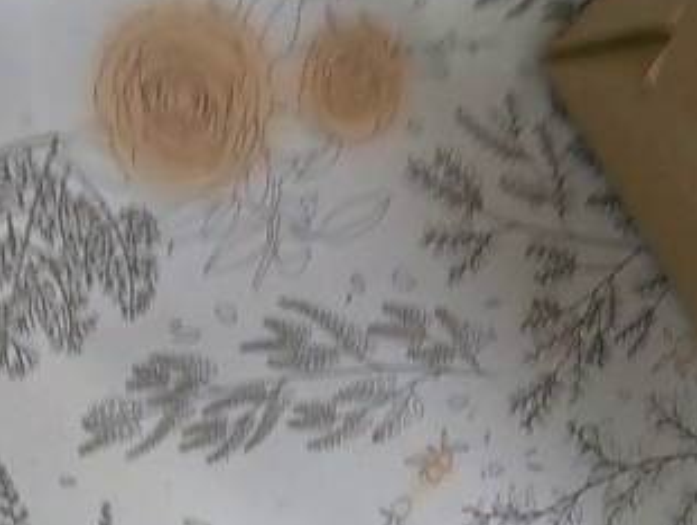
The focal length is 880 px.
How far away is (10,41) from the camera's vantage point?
16.4cm

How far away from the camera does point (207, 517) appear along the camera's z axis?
0.193 meters

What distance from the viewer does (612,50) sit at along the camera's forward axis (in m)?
0.213

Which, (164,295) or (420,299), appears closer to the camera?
(164,295)

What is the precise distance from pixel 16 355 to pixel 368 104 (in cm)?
9.9

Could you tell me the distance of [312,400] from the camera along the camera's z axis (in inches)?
8.10

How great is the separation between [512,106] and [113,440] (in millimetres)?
131

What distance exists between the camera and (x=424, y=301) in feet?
0.726

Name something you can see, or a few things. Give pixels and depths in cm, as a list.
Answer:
- tabletop (202, 90): 18.6 cm

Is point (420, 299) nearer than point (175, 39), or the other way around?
point (175, 39)

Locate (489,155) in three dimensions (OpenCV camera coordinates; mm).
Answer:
(35, -27, 229)

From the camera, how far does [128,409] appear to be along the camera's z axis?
182 mm

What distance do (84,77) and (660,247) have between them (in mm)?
166

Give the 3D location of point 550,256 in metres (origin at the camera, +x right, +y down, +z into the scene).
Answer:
(0.054, -0.001, 0.243)

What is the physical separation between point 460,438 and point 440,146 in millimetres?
75

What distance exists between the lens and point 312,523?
0.682 ft

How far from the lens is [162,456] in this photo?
186mm

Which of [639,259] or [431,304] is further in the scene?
[639,259]
